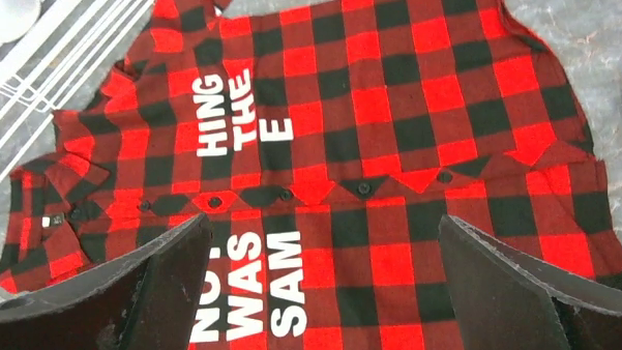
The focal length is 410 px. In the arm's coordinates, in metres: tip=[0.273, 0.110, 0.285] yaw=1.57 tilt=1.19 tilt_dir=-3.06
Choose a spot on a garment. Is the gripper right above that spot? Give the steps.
Garment: pixel (325, 126)
Spot straight below the gripper: (381, 273)
Offset right in the picture ≈ -0.053 m
Offset up in the picture ≈ 0.160 m
Picture right, in the arm's axes = (cos(yaw), sin(yaw)) = (cos(1.57), sin(1.57)) = (0.001, 1.000)
Picture up, in the arm's axes = (-sin(yaw), cos(yaw)) = (-1.000, 0.001)
Move = offset right × picture right + offset up × picture up = -0.053 × (0.001, 1.000) + 0.160 × (-1.000, 0.001) = (-0.160, -0.053) m
New position = tip + move = (0.273, 0.110) + (-0.160, -0.053) = (0.113, 0.057) m
Length of the move = √((-0.160)² + (-0.053)²) = 0.169 m
Lined up (within 0.02 m)? 0.169 ≥ 0.02, so no
